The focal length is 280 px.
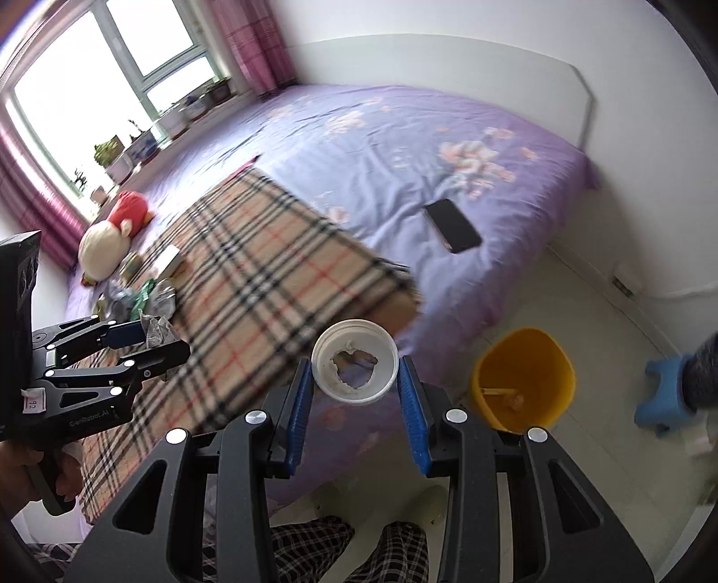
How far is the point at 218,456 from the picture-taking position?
0.06 meters

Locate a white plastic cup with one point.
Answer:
(355, 366)

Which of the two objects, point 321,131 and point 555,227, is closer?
point 555,227

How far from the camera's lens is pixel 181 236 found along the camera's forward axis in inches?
14.00

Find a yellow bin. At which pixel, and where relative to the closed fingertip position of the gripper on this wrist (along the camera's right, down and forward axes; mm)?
(523, 381), offset (445, 198, 493)

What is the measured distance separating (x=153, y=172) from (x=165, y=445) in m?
2.03

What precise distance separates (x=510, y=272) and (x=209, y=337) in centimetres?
52.9

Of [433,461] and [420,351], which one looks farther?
[420,351]

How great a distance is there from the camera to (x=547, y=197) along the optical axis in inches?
20.34

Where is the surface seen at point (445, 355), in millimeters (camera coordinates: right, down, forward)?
(156, 108, 468)

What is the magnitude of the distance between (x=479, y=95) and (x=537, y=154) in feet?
1.25

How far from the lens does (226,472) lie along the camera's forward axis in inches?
2.07

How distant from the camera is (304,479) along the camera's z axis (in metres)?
0.41

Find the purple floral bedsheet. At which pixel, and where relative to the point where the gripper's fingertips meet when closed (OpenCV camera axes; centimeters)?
(382, 148), offset (7.4, -50.2, 65.4)

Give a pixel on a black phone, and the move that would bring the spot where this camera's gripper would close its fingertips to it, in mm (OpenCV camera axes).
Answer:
(453,224), offset (201, -186, 416)

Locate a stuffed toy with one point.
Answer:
[112,233]

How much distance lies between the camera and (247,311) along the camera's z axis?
0.23 meters

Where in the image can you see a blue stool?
(664,399)

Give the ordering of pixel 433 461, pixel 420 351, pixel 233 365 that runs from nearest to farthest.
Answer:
pixel 433 461
pixel 233 365
pixel 420 351

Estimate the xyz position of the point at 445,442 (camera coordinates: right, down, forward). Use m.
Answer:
(0.025, 0.043, 0.069)

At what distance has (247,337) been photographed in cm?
21.5

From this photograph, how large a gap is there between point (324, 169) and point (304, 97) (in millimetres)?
962

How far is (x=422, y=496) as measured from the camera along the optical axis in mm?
646
